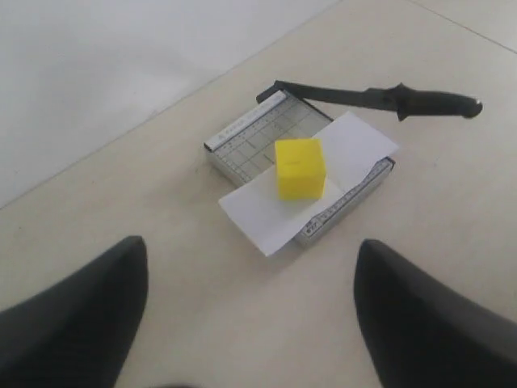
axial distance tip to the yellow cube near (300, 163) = 14.8in.
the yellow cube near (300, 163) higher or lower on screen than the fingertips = Higher.
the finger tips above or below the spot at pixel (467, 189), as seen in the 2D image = Below.
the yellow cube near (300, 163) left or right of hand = Right.
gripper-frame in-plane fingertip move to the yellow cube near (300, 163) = Right 2.7in, down 3.6in.
